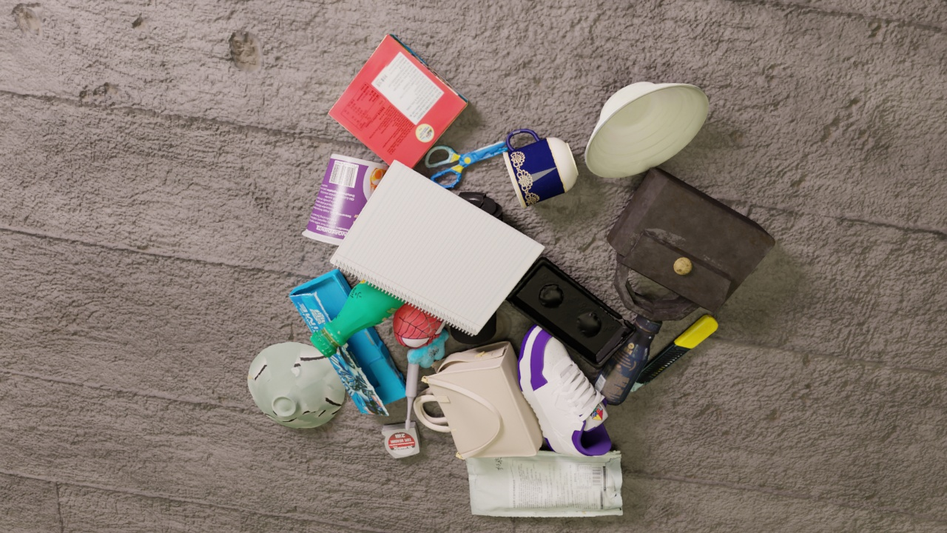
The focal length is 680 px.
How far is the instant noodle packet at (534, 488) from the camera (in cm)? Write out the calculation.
Opposite edges: (469, 483), (621, 483)
True size parallel to the image plane ≈ 26.7 cm
Size in pixels = 621 − 469 = 152 px
Depth = focal length × true size ÷ size in pixels = 680 × 26.7 ÷ 152 = 119.4 cm
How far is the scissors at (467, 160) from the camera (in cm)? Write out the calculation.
Opposite edges: (425, 156), (506, 151)
True size parallel to the image plane ≈ 12.0 cm
Size in pixels = √((506 − 425)² + (156 − 151)²) = 81 px
Depth = focal length × true size ÷ size in pixels = 680 × 12.0 ÷ 81 = 100.7 cm
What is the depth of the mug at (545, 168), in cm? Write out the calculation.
Opposite edges: (520, 128), (546, 200)
True size parallel to the image plane ≈ 10.8 cm
Size in pixels = √((546 − 520)² + (200 − 128)²) = 77 px
Depth = focal length × true size ÷ size in pixels = 680 × 10.8 ÷ 77 = 95.4 cm
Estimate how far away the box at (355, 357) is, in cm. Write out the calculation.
Opposite edges: (305, 282), (387, 415)
True size parallel to the image plane ≈ 25.1 cm
Size in pixels = √((387 − 305)² + (415 − 282)²) = 156 px
Depth = focal length × true size ÷ size in pixels = 680 × 25.1 ÷ 156 = 109.4 cm
